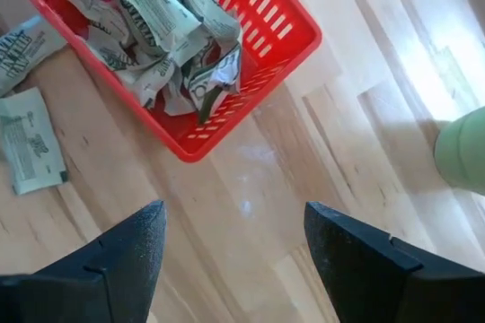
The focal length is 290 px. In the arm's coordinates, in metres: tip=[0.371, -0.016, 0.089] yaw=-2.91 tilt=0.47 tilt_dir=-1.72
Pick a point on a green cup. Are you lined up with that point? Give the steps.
Green cup: at (464, 142)
Going straight down, the gripper lands at: (199, 199)
Offset right in the picture: about 0.208 m
Offset up in the picture: about 0.044 m
Picture right, in the arm's axes = (cos(yaw), sin(yaw)) = (cos(-2.91), sin(-2.91)) = (-0.973, -0.230)
Picture up, in the arm's axes = (-sin(yaw), cos(yaw)) = (0.230, -0.973)
Move = offset right * picture right + offset up * picture up = 0.208 * (-0.973, -0.230) + 0.044 * (0.230, -0.973) = (-0.192, -0.091) m
Goal = tip + move = (0.371, -0.016) + (-0.192, -0.091) = (0.179, -0.107) m
Distance to move = sqrt((-0.192)^2 + (-0.091)^2) = 0.212 m
Lined up (within 0.02 m)? 0.212 >= 0.02, so no
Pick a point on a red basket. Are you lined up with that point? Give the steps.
Red basket: at (283, 36)
Going straight down, the gripper lands at: (199, 199)
Offset right in the picture: about 0.049 m
Offset up in the picture: about 0.106 m
Picture right, in the arm's axes = (cos(yaw), sin(yaw)) = (cos(-2.91), sin(-2.91)) = (-0.973, -0.230)
Picture up, in the arm's axes = (-sin(yaw), cos(yaw)) = (0.230, -0.973)
Move = offset right * picture right + offset up * picture up = 0.049 * (-0.973, -0.230) + 0.106 * (0.230, -0.973) = (-0.023, -0.114) m
Goal = tip + move = (0.371, -0.016) + (-0.023, -0.114) = (0.348, -0.130) m
Distance to move = sqrt((-0.023)^2 + (-0.114)^2) = 0.116 m
Lined up (within 0.02 m)? 0.116 >= 0.02, so no
